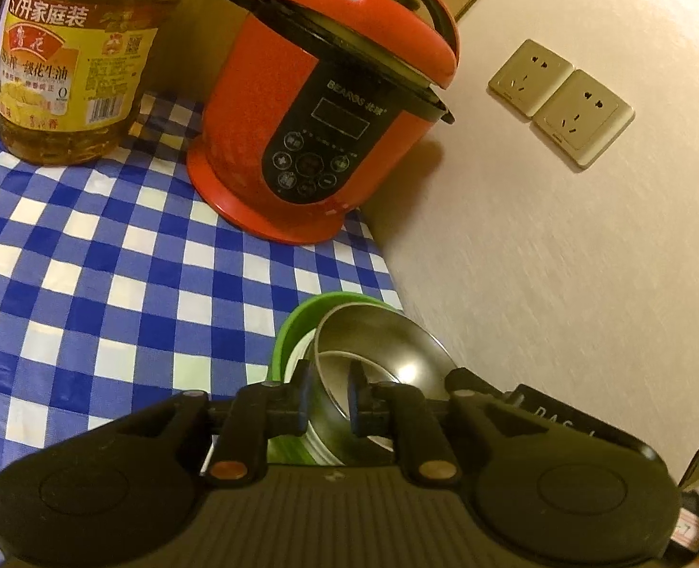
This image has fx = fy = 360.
how far is the big oil bottle @ (70, 75) from the green bowl @ (294, 323) in real life
Roughly is fine.
=> 263 mm
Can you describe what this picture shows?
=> A black gripper reaches toward a metal cup or bowl and a green container on a blue-and-white checkered tablecloth, with a red electric cooker and a bottle of oil behind them.
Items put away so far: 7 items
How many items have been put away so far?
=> So far, 7 items have been put away.
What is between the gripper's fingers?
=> A shiny metal cup or bowl
Is point (172, 328) less than 100 mm from the camera? (Y/N)
=> N
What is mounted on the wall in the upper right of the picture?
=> Electrical outlets
what is distance between point (178, 221) and the red pressure cooker @ (323, 122)
Roughly is fine.
=> 159 mm
Give me the range from the camera to the red pressure cooker @ (323, 122). Roughly is fine.
=> 255 mm
